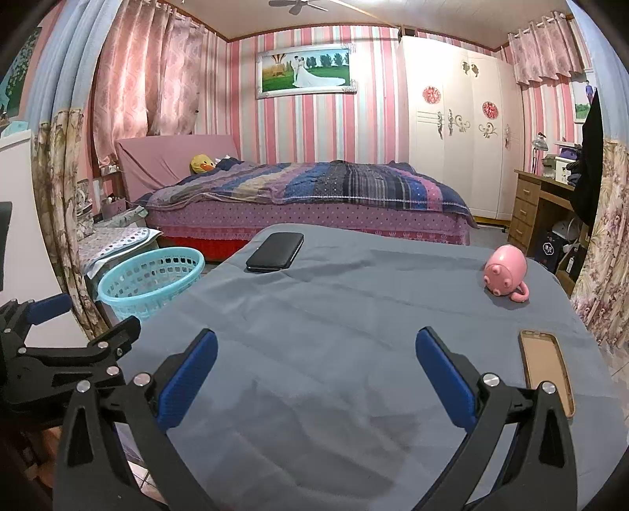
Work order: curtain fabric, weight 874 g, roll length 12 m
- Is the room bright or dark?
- Bright and evenly lit
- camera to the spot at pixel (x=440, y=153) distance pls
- Close to 2.16 metres.
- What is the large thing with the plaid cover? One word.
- Bed
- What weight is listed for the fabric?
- The listed weight is 874 g.
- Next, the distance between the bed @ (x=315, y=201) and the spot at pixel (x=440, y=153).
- approx 1.83 metres
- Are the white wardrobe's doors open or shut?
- The wardrobe doors are shut.
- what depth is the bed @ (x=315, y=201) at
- Depth: 1.21 metres.
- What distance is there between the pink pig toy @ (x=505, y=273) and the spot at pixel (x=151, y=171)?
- Best guess: 2.20 metres.
